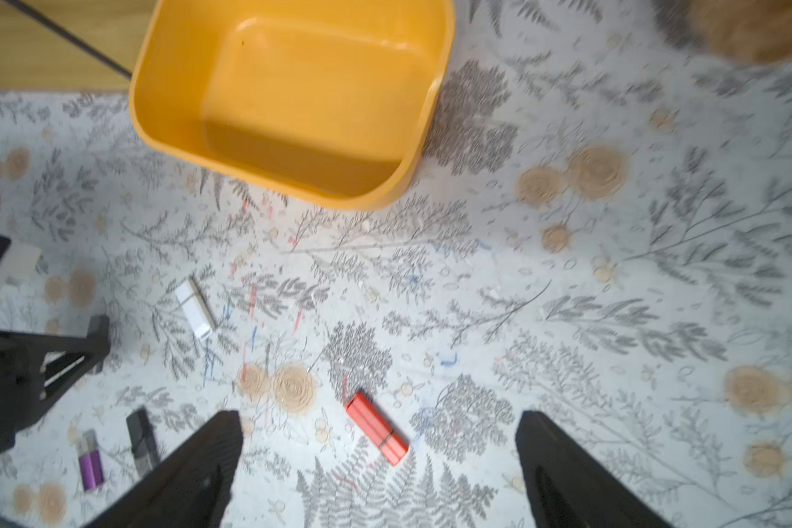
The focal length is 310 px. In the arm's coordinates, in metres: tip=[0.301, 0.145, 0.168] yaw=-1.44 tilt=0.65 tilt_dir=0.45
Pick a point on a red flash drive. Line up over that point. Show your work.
Red flash drive: pixel (363, 413)
Where the gripper would land: (425, 350)
Offset right in the picture: about -0.049 m
Offset up in the picture: about -0.047 m
Picture right, in the arm's axes = (cos(yaw), sin(yaw)) = (cos(-1.44), sin(-1.44)) = (0.130, -0.991)
Picture up, in the arm's axes = (-sin(yaw), cos(yaw)) = (0.991, 0.130)
Move = offset right * picture right + offset up * picture up = -0.049 * (0.130, -0.991) + (-0.047) * (0.991, 0.130) = (-0.053, 0.042) m
Target = tip + move = (0.301, 0.145) + (-0.053, 0.042) = (0.248, 0.187) m
Length of the move = sqrt((-0.053)^2 + 0.042^2) = 0.068 m
Lined up to begin with (within 0.02 m)? 0.068 >= 0.02, so no
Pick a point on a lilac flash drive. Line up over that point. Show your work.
Lilac flash drive: pixel (86, 446)
Where the gripper would land: (425, 350)
Offset right in the picture: about -0.340 m
Offset up in the picture: about -0.102 m
Picture right, in the arm's axes = (cos(yaw), sin(yaw)) = (cos(-1.44), sin(-1.44)) = (0.130, -0.991)
Picture up, in the arm's axes = (-sin(yaw), cos(yaw)) = (0.991, 0.130)
Move = offset right * picture right + offset up * picture up = -0.340 * (0.130, -0.991) + (-0.102) * (0.991, 0.130) = (-0.145, 0.324) m
Target = tip + move = (0.301, 0.145) + (-0.145, 0.324) = (0.156, 0.469) m
Length of the move = sqrt((-0.145)^2 + 0.324^2) = 0.355 m
Lined up to begin with (within 0.02 m)? 0.355 >= 0.02, so no
